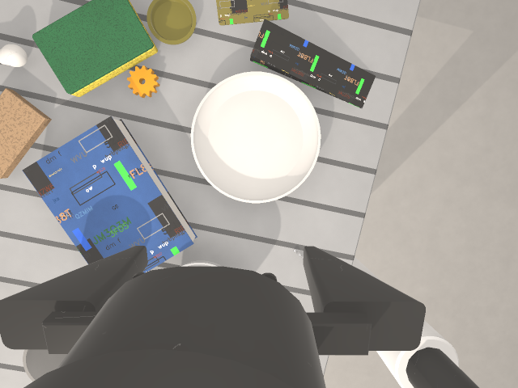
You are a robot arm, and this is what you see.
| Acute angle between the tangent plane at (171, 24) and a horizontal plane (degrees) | 0 |
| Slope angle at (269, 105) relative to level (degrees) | 0 |
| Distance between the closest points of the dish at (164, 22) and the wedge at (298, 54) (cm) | 7 |
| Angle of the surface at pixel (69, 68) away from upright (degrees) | 90 |
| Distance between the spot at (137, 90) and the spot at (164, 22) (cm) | 9 |
